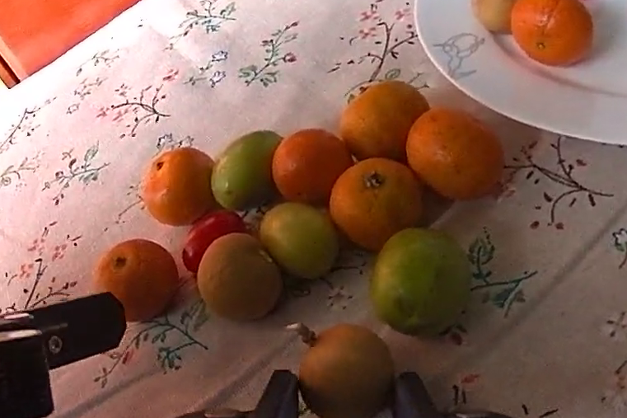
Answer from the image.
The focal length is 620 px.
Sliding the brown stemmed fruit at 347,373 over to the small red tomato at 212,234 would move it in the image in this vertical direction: up.
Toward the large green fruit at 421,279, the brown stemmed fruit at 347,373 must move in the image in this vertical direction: up.
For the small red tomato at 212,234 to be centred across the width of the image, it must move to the right.
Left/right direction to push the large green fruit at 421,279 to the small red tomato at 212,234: left.
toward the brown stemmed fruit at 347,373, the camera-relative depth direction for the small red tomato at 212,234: closer
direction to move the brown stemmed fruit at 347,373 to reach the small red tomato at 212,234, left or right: left
